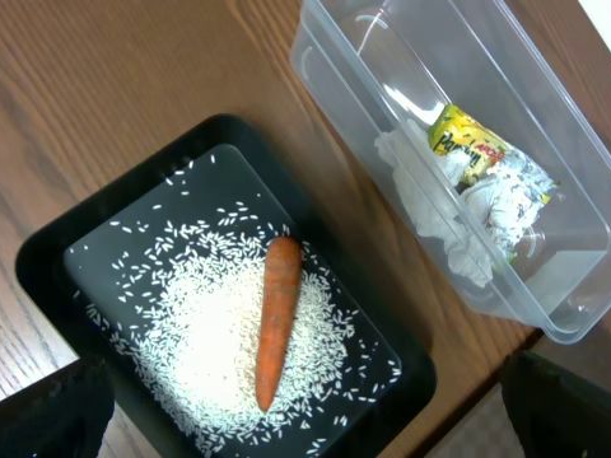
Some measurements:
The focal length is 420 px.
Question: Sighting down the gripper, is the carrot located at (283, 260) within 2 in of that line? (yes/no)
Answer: no

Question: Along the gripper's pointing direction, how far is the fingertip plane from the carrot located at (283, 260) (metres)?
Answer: 0.198 m forward.

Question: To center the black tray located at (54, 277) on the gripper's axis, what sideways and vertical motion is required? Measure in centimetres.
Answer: It's 17.9 cm left and 8.8 cm down in the gripper's frame.

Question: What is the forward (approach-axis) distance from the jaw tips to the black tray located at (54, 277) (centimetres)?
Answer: 17.7 cm forward.

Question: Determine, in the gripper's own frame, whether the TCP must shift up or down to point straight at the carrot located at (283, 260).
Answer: In the tool frame, pointing straight at the carrot located at (283, 260) requires the gripper to move down.

